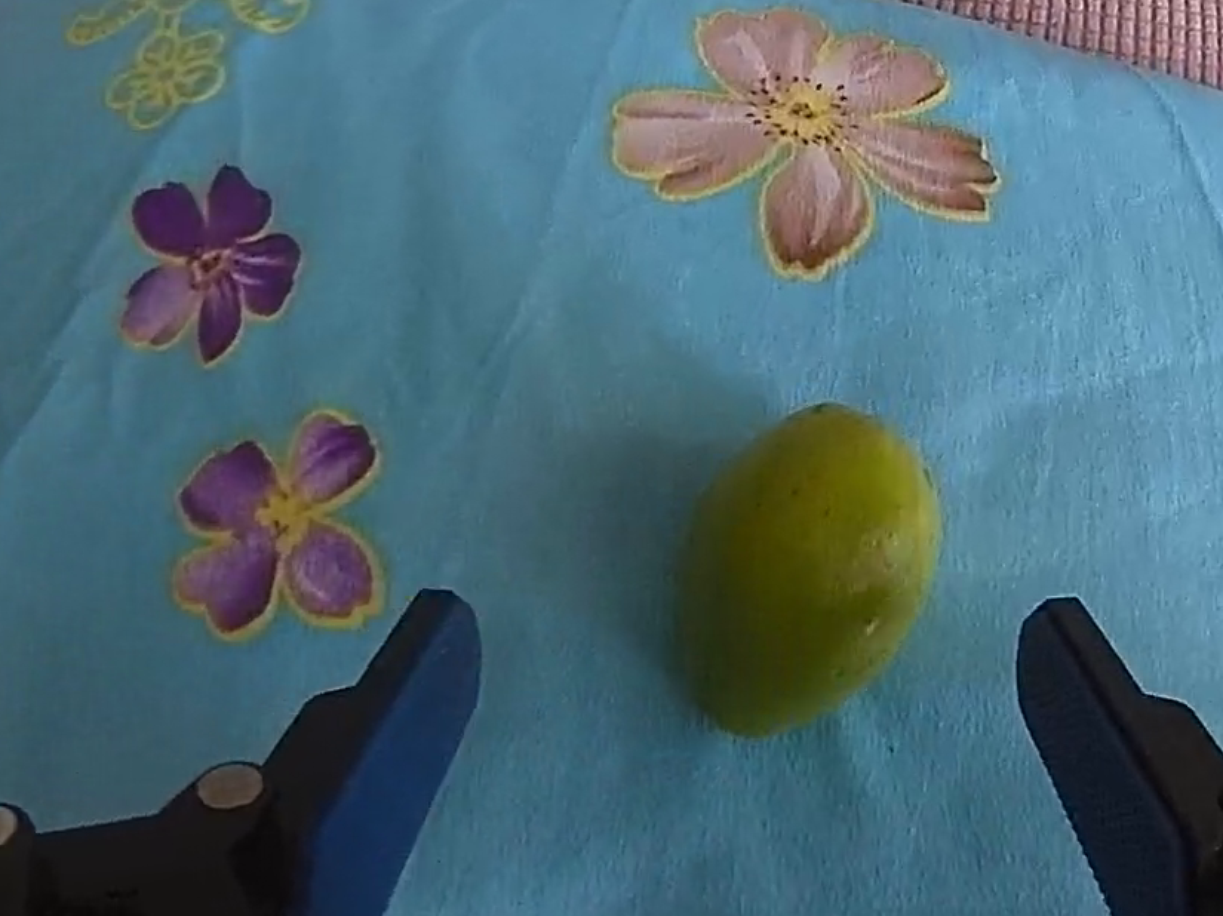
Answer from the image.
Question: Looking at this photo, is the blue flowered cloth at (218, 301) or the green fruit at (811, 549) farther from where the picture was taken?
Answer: The blue flowered cloth, it's more distant.

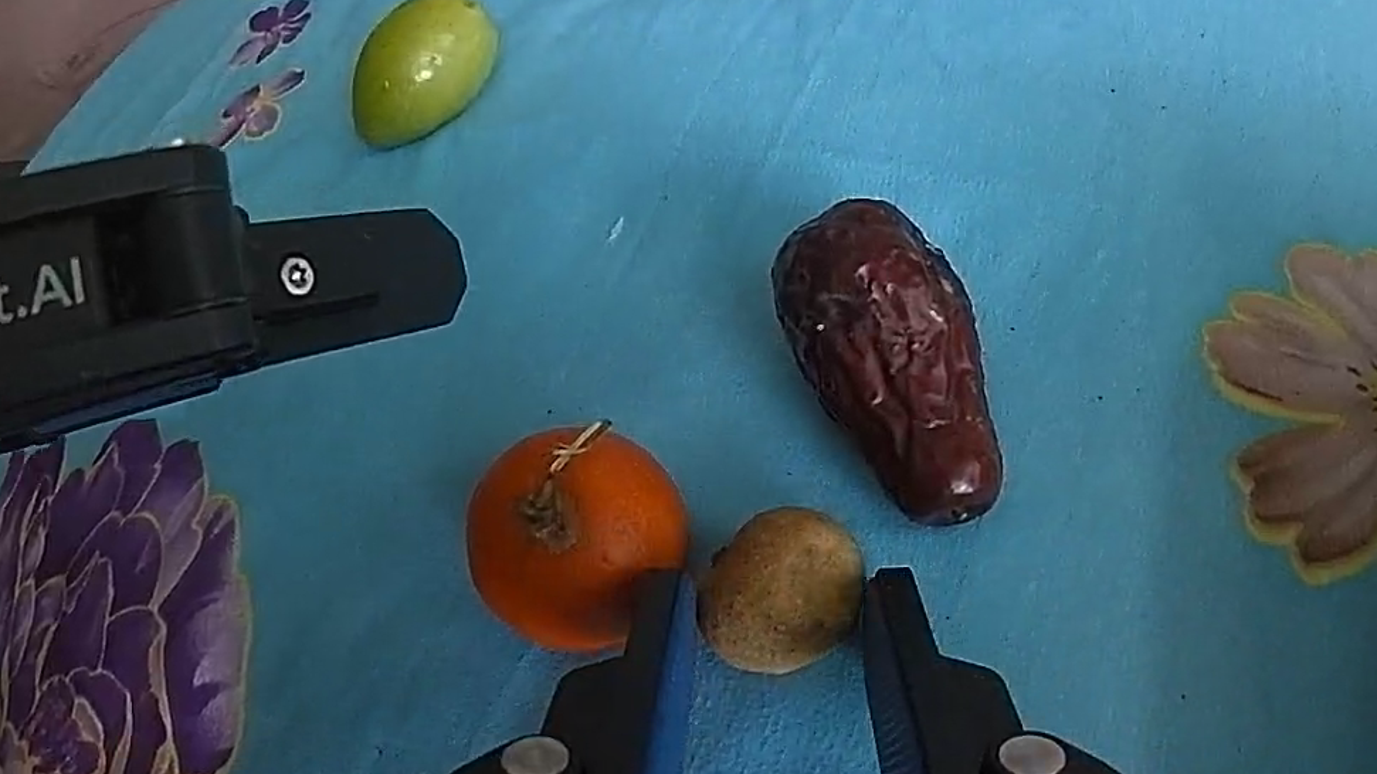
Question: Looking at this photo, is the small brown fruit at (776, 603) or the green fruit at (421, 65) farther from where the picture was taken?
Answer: The green fruit, it's more distant.

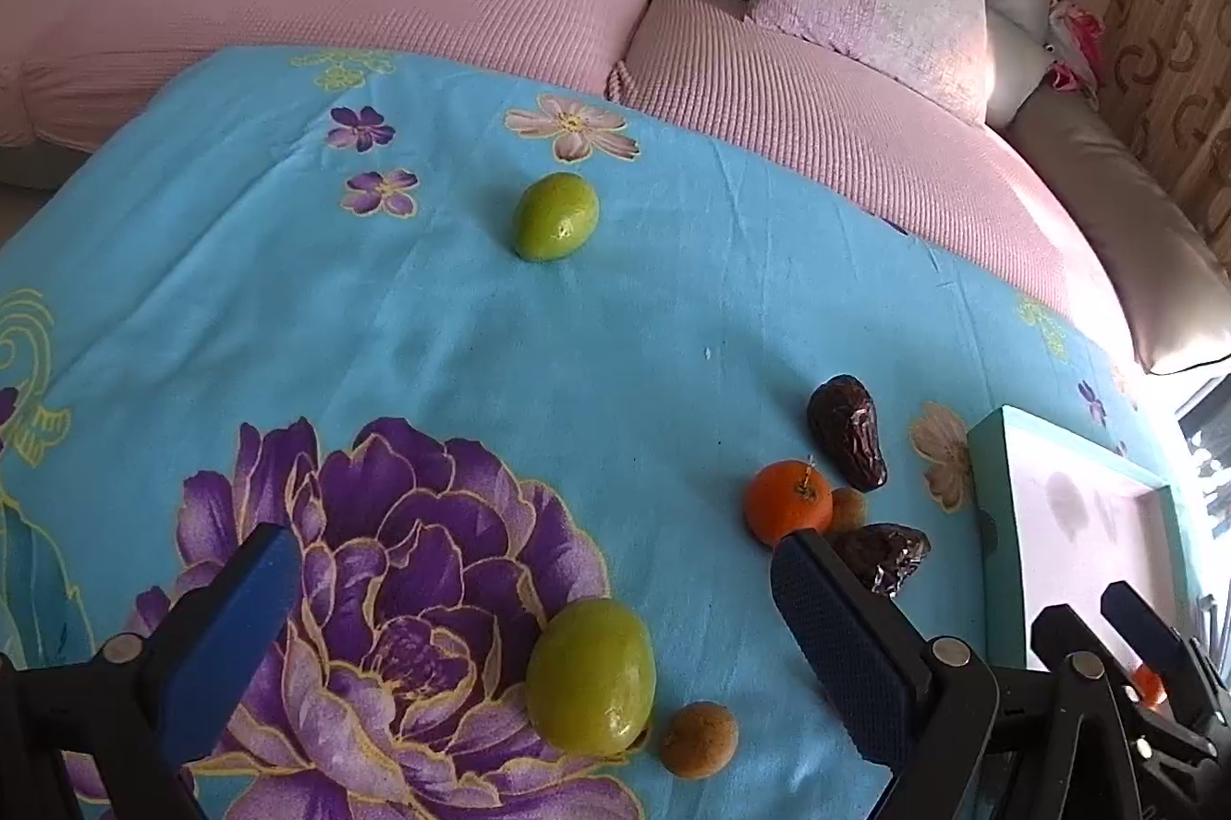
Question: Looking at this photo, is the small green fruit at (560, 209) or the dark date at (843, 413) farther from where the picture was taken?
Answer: The small green fruit, it's more distant.

